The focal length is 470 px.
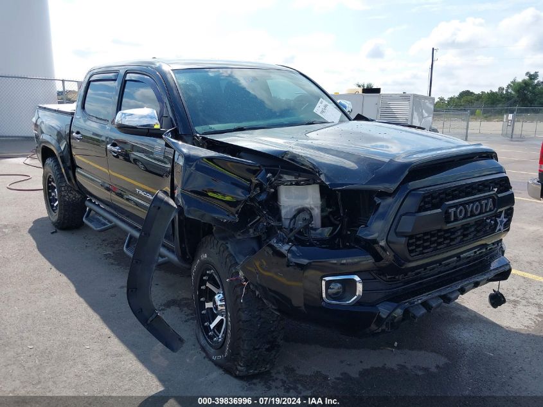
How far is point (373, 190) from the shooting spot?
2.51 meters

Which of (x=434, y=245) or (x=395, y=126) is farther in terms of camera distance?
(x=395, y=126)

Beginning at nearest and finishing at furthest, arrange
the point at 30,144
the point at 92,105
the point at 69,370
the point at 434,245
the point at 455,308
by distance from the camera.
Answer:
the point at 434,245, the point at 69,370, the point at 455,308, the point at 92,105, the point at 30,144

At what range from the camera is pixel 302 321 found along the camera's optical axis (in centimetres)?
264

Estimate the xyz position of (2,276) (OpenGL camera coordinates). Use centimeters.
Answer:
(-268, -72, -472)

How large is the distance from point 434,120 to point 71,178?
24397 mm

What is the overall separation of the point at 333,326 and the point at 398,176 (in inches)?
34.7

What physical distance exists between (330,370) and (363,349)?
1.28 ft

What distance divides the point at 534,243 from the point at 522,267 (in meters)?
0.98

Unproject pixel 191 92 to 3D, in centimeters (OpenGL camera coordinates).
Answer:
(-62, 86, -366)

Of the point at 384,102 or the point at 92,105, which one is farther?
the point at 384,102

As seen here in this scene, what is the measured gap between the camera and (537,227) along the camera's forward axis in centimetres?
635

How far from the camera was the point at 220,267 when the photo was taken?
2.90 meters

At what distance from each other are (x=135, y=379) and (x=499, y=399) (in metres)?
2.26

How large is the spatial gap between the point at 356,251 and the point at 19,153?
13852 millimetres

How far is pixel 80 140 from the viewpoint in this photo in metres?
5.10

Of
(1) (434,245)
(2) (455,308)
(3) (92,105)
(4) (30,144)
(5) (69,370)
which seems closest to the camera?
(1) (434,245)

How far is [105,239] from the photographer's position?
5930 mm

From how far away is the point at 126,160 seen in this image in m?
4.09

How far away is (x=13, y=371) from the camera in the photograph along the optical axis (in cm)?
314

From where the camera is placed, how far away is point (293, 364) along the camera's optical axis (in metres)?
3.22

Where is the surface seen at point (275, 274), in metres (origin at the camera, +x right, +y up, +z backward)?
(0.02, -0.38, -2.57)

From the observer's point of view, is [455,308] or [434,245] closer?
[434,245]
